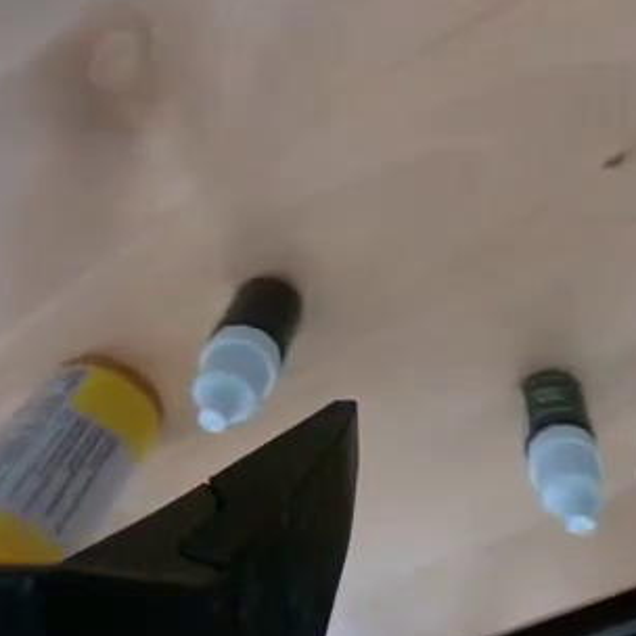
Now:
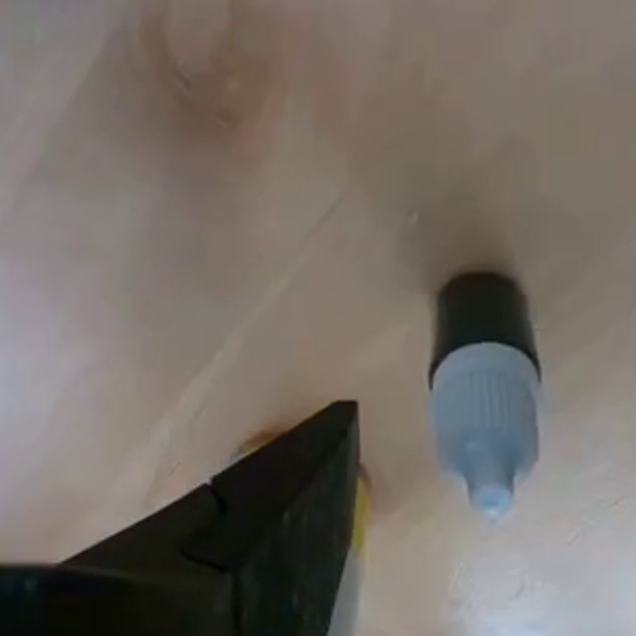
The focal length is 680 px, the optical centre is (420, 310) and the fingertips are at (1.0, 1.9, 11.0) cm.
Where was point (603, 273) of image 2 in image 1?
[360, 303]
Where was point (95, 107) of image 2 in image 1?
[24, 89]
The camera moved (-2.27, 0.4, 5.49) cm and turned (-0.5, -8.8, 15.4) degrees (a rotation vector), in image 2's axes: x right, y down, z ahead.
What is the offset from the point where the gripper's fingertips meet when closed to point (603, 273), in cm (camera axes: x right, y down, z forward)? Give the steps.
Same point in image 1: (360, 303)
Lens distortion: small
Corrected for the turn = (360, 303) rotated by (0.5, 8.8, -15.4) degrees = (463, 299)
Parallax in x = 463 − 603 = -140 px
Pixels from centre = 463 − 420 = 43 px
Depth = (focal length × move right − pixels from centre × move ahead) / parallax = (680 × (-2.27) − 43 × 5.49) / (-140) = (-1543.6 − 236.07) / (-140) = -1779.67 / (-140) = 12.7 cm
Right of the camera = (x − centre x) × depth / focal length = (603 − 420) × 12.7 / 680 = 3.4 cm
Down from the camera = (y − centre y) × depth / focal length = (273 − 310) × 12.7 / 680 = -0.7 cm
Offset = (right, down, depth) − fingertips = (3.4, -0.7, 12.7) − (1.0, 1.9, 11.0) = (2.4, -2.6, 1.7) cm
Would the fingertips close on that exact spot? no
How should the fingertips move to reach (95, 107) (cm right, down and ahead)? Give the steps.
Same point in image 1: (24, 89)
Lens distortion: small
Corrected for the turn = (24, 89) rotated by (0.5, 8.8, -15.4) degrees = (111, 191)
Parallax in y = 191 − 107 = 84 px
Pixels from centre = 191 − 310 = -119 px
Depth = (focal length × move down − pixels from centre × move ahead) / parallax = (680 × 0.4 − (-119) × 5.49) / 84 = (272 − (-653.31)) / 84 = 925.31 / 84 = 11.0 cm
Right of the camera = (x − centre x) × depth / focal length = (95 − 420) × 11.0 / 680 = -5.3 cm
Down from the camera = (y − centre y) × depth / focal length = (107 − 310) × 11.0 / 680 = -3.3 cm
Offset = (right, down, depth) − fingertips = (-5.3, -3.3, 11.0) − (1.0, 1.9, 11.0) = (-6.3, -5.2, 0.0) cm
Would the fingertips close on that exact spot? no
